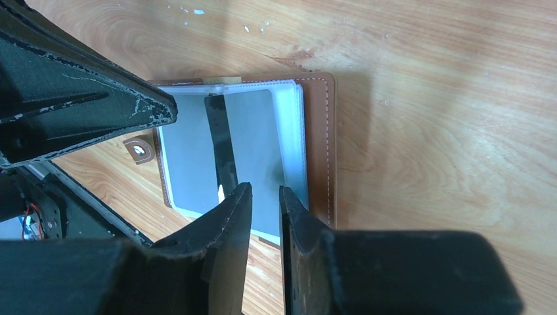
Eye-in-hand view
distance from camera to pixel (x=204, y=157) (centimeters): 18.4
range to pixel (x=30, y=69) (centimeters): 12.4
camera-to-pixel (x=117, y=233) distance (centimeters): 31.0
pixel (x=203, y=171) or pixel (x=436, y=99) farther away: pixel (x=203, y=171)
pixel (x=238, y=241) camera depth (centimeters): 10.9
pixel (x=287, y=46) to pixel (x=30, y=69) straight line (centimeters): 12.1
pixel (x=287, y=46) camera range (centimeters): 15.3
direct distance pixel (x=436, y=99)–pixel (x=238, y=241) (centimeters): 10.5
